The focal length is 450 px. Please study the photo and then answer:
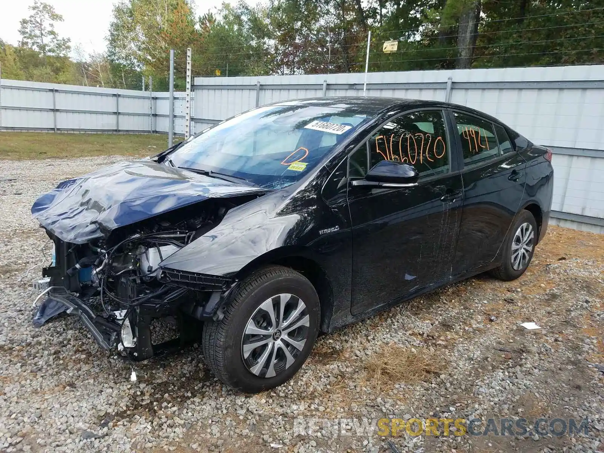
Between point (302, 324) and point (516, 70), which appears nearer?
point (302, 324)

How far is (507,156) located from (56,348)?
13.1ft

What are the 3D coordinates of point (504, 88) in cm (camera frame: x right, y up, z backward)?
(345, 236, -767)

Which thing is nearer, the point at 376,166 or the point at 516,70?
the point at 376,166

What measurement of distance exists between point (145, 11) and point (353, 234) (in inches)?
1634

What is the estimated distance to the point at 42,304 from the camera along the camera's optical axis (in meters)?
3.22

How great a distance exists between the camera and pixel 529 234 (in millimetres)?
4594

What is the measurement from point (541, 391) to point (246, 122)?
290 centimetres

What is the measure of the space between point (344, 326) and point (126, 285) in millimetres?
1587

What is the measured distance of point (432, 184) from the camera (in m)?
3.33

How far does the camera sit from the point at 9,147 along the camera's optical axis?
48.6 feet

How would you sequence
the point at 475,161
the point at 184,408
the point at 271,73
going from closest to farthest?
the point at 184,408, the point at 475,161, the point at 271,73

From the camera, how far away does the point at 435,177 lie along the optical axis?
338 centimetres

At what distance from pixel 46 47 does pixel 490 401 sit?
59456mm

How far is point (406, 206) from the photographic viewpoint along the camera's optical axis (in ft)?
10.3

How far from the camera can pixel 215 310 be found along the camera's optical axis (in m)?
2.33

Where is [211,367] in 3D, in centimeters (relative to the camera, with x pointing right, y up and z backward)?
(-49, -76, -245)

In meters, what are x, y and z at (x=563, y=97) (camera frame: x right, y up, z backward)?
(4.11, 2.02, -7.09)

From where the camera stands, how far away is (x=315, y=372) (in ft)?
9.45

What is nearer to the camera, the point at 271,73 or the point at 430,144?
the point at 430,144

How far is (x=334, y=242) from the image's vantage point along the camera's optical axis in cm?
274

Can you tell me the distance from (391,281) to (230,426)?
1.44 m

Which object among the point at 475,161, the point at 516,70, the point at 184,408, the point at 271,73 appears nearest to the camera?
the point at 184,408
